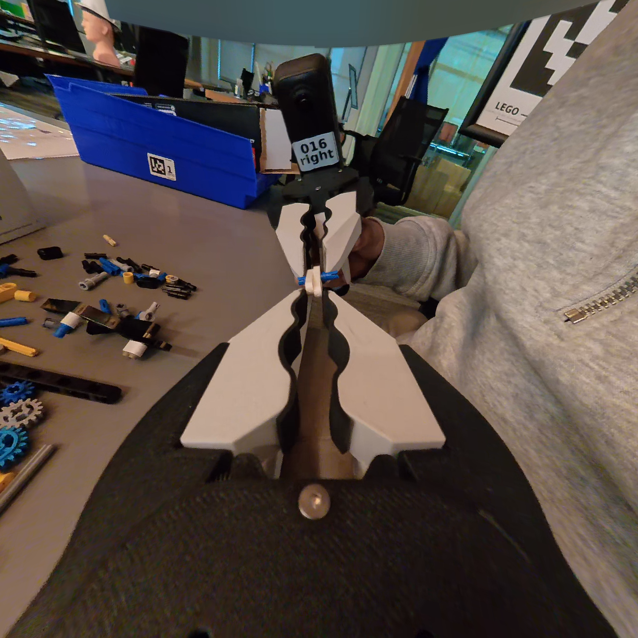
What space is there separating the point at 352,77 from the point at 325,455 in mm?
3173

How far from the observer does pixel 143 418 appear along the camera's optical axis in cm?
6.9

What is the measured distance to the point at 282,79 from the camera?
0.200m

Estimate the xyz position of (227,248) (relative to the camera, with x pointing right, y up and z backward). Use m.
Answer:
(-0.113, 0.088, -0.332)

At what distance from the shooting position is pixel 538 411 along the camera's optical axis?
131 mm

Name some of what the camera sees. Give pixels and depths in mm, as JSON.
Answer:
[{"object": "grey table", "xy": [172, 221], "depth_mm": 350}, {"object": "blue pin", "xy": [329, 275], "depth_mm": 159}, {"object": "black beam", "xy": [58, 383], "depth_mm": 150}, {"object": "blue bin", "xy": [155, 145], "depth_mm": 394}]

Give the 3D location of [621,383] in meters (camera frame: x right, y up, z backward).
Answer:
(0.104, -0.022, -0.093)

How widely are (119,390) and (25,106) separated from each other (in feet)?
14.687

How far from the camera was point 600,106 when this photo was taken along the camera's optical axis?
0.152 meters

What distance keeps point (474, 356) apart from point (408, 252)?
156mm

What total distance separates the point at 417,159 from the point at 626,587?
2413 millimetres

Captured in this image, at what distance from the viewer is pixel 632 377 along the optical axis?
0.299 ft

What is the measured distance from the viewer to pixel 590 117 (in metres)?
0.155

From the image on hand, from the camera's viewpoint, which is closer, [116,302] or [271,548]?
[271,548]

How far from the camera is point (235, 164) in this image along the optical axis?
397 mm

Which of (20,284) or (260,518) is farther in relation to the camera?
(20,284)

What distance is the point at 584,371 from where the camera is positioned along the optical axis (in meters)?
0.103

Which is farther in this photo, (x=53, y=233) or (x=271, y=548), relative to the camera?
(x=53, y=233)
